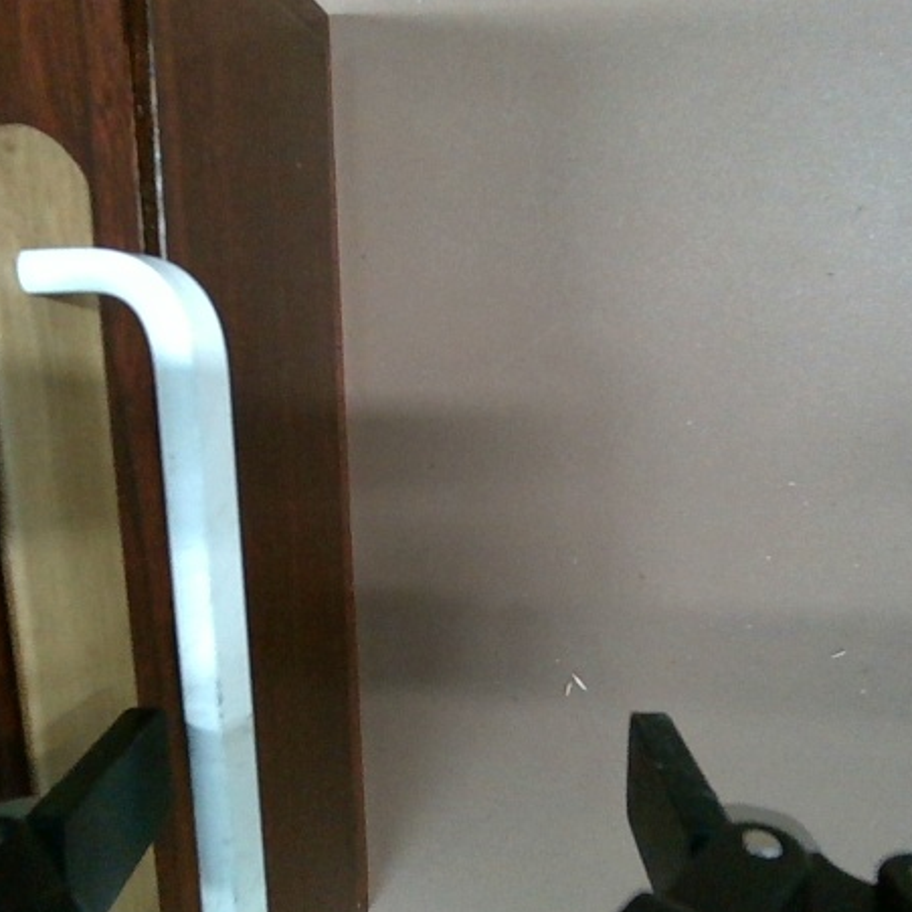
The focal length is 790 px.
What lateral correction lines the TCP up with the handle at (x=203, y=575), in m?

left by 0.03 m

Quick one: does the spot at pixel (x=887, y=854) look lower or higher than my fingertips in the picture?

lower

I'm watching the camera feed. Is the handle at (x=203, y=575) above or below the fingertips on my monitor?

above

